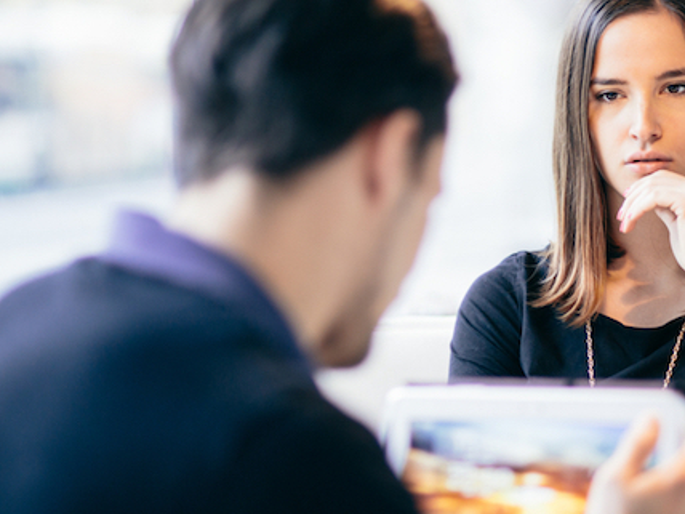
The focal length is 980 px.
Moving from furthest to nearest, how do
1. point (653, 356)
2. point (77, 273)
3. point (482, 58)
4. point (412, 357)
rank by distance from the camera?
point (482, 58), point (412, 357), point (653, 356), point (77, 273)

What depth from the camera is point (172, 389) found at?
47 cm

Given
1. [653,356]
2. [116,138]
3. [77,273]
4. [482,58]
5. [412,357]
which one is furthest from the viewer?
[482,58]

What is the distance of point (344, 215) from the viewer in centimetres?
57

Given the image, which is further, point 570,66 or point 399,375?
point 399,375

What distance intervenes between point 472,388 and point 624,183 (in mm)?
753

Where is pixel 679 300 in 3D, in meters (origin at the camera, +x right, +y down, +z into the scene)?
(0.47, 0.06, 1.33)

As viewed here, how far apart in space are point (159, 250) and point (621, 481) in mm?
285

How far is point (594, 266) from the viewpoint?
1.33 meters

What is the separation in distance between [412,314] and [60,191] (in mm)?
2909

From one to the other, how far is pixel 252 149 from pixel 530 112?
4572 mm

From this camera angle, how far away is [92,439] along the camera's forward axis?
0.47 m

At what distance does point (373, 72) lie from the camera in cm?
57

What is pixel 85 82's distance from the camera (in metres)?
4.17

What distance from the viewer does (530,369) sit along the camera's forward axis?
1.33m

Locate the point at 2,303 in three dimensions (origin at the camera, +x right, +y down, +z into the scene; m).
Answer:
(-0.19, 0.03, 0.57)

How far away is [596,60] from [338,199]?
84cm

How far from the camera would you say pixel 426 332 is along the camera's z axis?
160cm

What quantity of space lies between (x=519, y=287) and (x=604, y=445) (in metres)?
0.78

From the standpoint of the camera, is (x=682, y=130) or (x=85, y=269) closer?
(x=85, y=269)

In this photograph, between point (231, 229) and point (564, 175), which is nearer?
point (231, 229)

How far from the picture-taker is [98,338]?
0.49m

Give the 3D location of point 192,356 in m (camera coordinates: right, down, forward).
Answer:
(-0.07, 0.05, 0.48)
